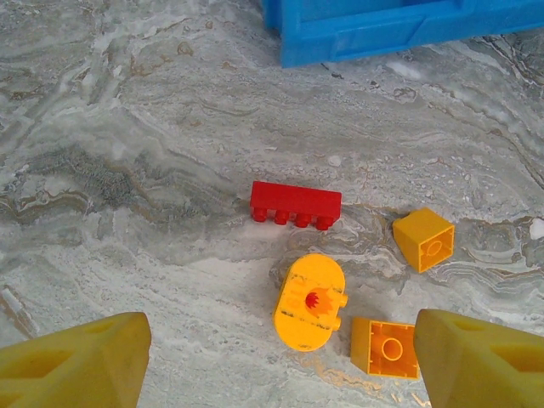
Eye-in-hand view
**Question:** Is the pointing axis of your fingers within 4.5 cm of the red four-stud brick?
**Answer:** yes

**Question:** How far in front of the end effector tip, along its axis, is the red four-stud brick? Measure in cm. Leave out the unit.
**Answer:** 14.3

